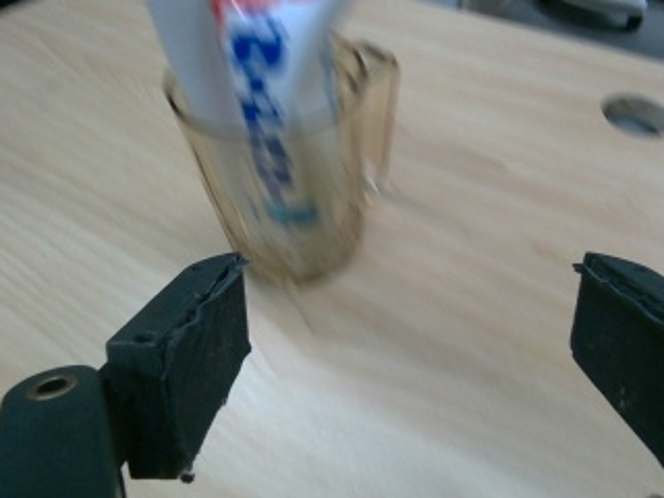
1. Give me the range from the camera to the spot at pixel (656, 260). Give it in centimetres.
22.8 centimeters.
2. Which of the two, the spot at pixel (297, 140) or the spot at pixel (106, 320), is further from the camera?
The spot at pixel (106, 320).
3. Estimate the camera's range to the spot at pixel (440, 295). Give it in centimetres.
22.6 centimeters.
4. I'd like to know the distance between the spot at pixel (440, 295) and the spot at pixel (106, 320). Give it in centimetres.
16.6 centimeters.
